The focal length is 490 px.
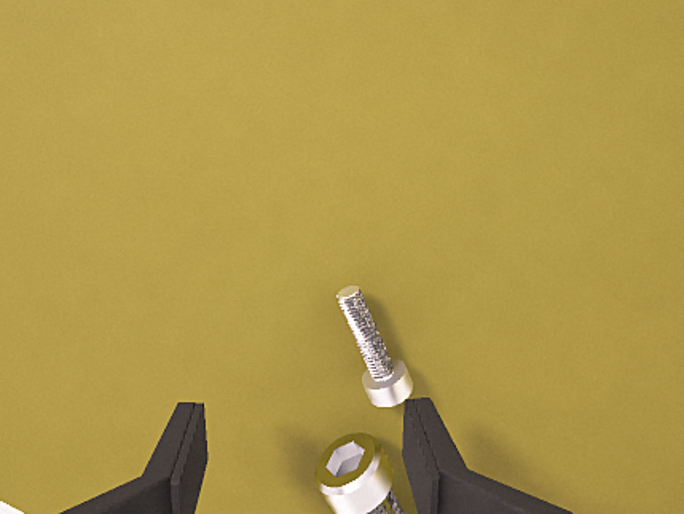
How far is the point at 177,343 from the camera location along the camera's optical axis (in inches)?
6.56

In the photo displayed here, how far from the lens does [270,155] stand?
0.481 ft

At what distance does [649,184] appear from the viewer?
0.157 m

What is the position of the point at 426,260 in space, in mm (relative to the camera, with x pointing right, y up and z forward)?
(27, -1, 162)

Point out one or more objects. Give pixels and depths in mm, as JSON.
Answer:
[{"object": "bolt", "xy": [383, 372], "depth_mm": 162}]

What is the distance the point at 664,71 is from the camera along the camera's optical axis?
5.74 inches

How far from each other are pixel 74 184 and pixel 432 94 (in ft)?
0.370

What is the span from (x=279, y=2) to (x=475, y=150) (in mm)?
72

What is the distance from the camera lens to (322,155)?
14.8 centimetres

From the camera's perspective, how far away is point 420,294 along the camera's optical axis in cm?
16.6

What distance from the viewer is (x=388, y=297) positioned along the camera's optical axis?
0.542ft

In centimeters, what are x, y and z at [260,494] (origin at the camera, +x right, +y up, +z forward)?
(-3.1, -8.7, 19.0)

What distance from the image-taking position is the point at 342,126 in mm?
145
